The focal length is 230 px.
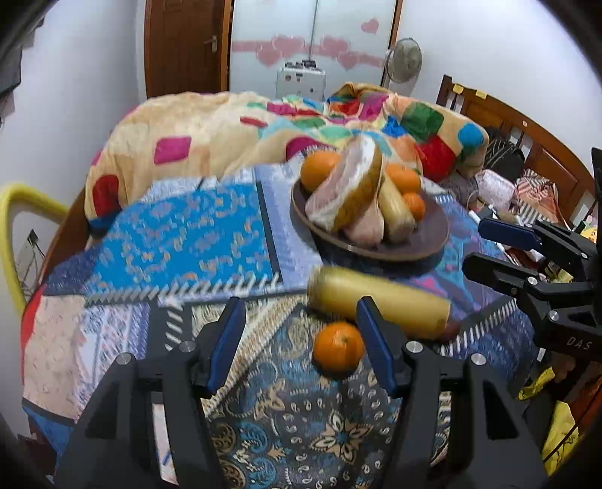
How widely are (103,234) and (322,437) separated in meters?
0.64

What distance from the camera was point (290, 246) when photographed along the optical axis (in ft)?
0.74

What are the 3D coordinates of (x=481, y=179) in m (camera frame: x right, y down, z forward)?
(0.789, -0.277, 0.761)

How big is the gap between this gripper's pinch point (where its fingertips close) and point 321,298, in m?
0.03

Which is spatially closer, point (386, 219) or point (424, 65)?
point (386, 219)

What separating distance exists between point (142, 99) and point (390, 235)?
9.396 ft

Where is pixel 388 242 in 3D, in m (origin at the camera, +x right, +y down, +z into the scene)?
(0.090, 0.000, 0.229)

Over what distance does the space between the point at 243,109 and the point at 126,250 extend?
666mm

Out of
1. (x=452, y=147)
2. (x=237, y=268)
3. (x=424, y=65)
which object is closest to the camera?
(x=237, y=268)

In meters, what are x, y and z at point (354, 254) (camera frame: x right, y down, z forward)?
(0.052, 0.011, 0.223)

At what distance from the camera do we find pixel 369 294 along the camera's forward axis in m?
0.16

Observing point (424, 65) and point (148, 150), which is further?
point (424, 65)

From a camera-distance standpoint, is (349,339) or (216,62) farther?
(216,62)

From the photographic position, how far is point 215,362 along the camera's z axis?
0.07m

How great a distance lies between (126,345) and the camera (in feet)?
0.43

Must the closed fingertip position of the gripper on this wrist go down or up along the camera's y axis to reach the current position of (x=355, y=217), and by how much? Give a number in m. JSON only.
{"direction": "up", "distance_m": 0.059}

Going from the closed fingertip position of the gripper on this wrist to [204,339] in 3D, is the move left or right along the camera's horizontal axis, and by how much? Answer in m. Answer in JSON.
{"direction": "left", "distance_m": 0.038}

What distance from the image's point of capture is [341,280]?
0.16 meters

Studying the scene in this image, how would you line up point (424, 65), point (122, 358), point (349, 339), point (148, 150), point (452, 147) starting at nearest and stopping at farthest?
point (122, 358), point (349, 339), point (148, 150), point (452, 147), point (424, 65)

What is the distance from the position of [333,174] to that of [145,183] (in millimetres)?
443

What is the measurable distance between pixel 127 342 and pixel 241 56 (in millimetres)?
2078

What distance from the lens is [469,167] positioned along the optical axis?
25.26 inches

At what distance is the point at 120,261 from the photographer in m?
0.19

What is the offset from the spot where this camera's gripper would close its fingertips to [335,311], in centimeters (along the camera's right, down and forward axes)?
(2.5, 1.5, 2.9)

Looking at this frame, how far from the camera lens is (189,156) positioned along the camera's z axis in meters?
0.44

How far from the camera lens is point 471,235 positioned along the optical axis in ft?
0.87

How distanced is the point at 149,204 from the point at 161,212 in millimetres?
39
